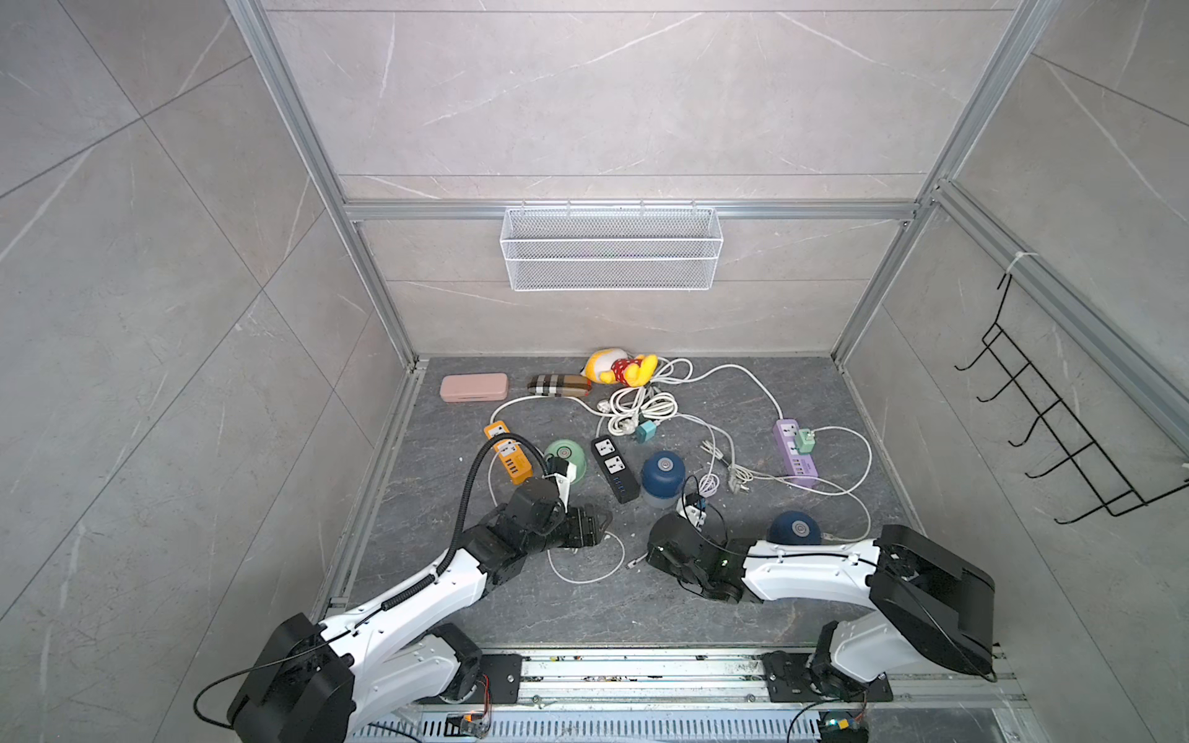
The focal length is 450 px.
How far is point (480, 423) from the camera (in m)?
1.096
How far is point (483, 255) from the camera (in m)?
1.030
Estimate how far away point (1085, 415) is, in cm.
65.0
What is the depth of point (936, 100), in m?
0.804
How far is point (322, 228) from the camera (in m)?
0.903
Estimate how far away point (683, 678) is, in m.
0.765
